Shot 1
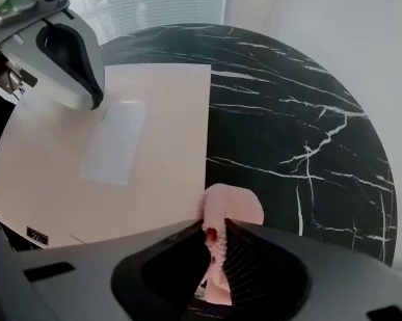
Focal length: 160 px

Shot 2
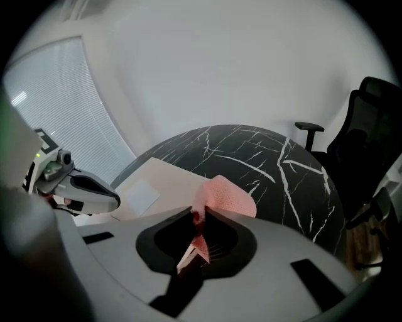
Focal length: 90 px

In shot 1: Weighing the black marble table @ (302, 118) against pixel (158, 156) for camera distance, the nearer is pixel (158, 156).
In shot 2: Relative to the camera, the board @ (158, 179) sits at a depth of 18.2 centimeters.
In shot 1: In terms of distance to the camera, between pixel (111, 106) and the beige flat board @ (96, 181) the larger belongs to pixel (111, 106).
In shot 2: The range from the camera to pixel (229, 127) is 43.2 centimeters.
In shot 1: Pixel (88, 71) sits 12.0 centimeters from the camera.
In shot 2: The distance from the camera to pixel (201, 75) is 53.0 centimeters.
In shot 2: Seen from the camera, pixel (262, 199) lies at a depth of 14.6 centimeters.
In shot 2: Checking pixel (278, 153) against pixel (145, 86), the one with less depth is pixel (278, 153).
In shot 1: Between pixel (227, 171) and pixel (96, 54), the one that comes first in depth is pixel (96, 54).
